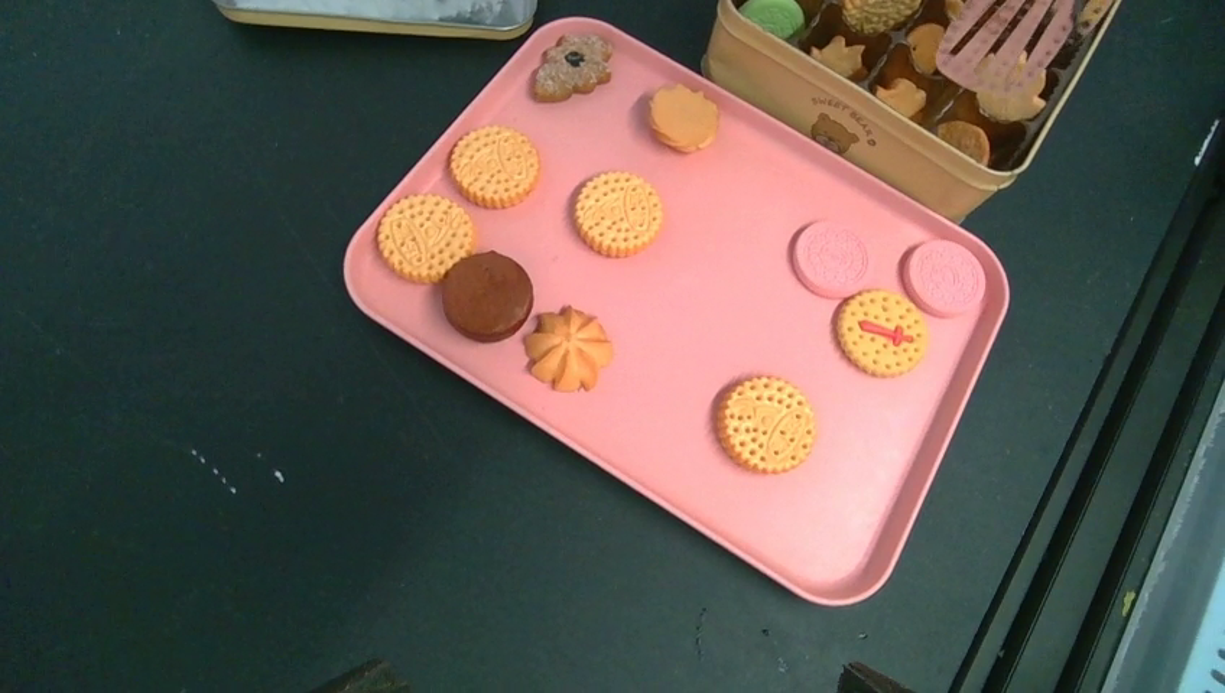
When the yellow cookie at (881, 325) is pulled away from the orange cookie at (496, 159), which side of the yellow cookie at (881, 325) goes first, right or left?
right
Picture a shutter sliding down over the image from the top. Which gets covered first: the pink cookie at (942, 273) or the orange cookie at (496, 159)?
the orange cookie
Scanned at equal distance, which of the pink cookie at (942, 273) or the pink tray at (704, 306) would fill fewer pixels of a time-of-flight sensor's image?
the pink cookie
A curtain drawn sideways across the camera's view hides the yellow cookie at (881, 325) sooner than the orange cookie at (496, 159). Was it drawn from the right or left?
right
For someone looking through this camera's viewfinder, is the pink cookie at (942, 273) on their left or right?
right
